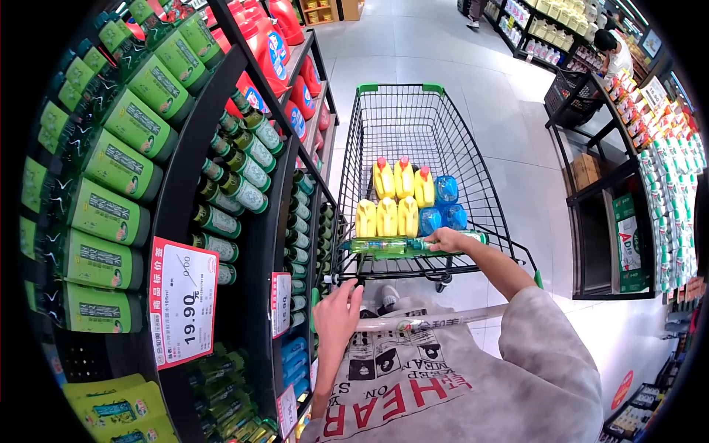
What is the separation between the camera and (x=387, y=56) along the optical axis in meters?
1.89

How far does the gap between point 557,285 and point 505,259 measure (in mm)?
1595

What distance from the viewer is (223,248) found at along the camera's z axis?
0.39 metres

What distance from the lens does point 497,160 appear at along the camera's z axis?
145.1 centimetres

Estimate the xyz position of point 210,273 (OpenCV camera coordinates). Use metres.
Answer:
(-0.196, 0.061, 0.230)

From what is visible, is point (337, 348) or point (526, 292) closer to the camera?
point (526, 292)

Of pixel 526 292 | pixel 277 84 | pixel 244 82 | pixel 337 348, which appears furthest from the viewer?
pixel 277 84

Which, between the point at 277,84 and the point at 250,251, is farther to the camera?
the point at 277,84

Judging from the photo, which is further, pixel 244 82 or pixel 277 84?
pixel 277 84

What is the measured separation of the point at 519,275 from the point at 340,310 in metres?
0.32

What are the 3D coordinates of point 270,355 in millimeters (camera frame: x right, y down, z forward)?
(-202, 276, 390)

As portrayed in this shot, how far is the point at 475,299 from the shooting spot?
126.1 cm

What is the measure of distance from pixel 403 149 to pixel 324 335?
0.88m

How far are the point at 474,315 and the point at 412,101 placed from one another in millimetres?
870

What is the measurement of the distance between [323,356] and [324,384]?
0.180 feet

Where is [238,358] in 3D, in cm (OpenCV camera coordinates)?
(-27.3, 28.3, 36.3)

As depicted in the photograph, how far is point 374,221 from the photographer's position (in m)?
0.80

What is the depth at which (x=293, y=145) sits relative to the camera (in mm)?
507

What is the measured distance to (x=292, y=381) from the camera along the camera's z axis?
0.51 meters

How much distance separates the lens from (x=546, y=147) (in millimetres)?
1553

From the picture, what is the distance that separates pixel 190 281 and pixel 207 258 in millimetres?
40

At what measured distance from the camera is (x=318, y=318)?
0.38 metres

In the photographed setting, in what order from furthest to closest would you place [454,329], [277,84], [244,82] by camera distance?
[277,84], [244,82], [454,329]
